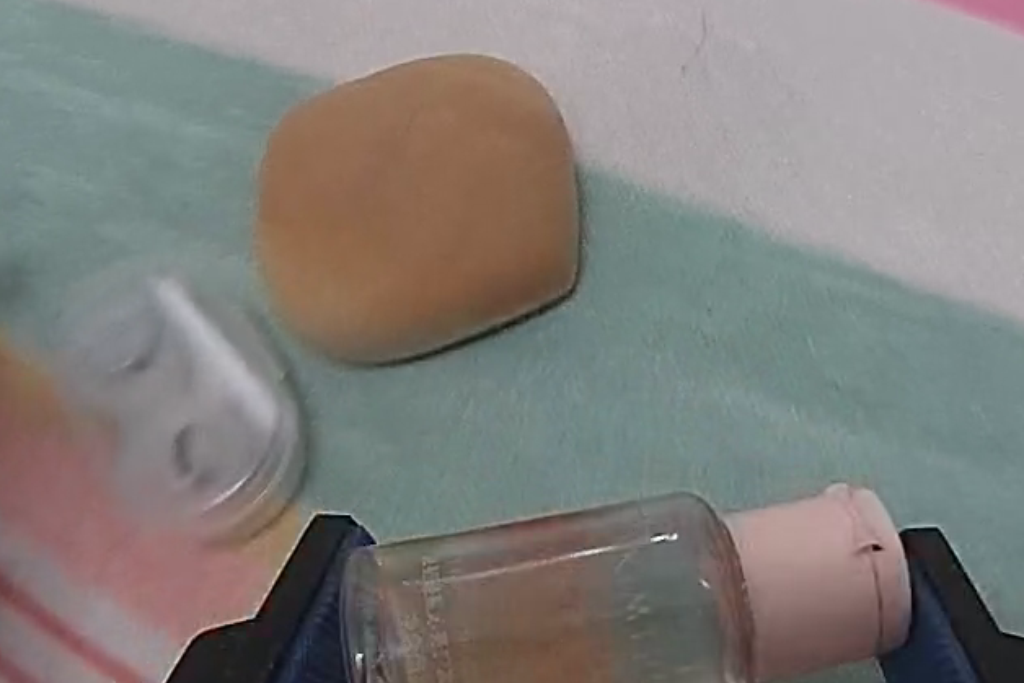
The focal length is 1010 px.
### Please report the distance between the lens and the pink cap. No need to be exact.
approx. 103 mm

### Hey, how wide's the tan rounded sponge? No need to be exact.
approx. 62 mm

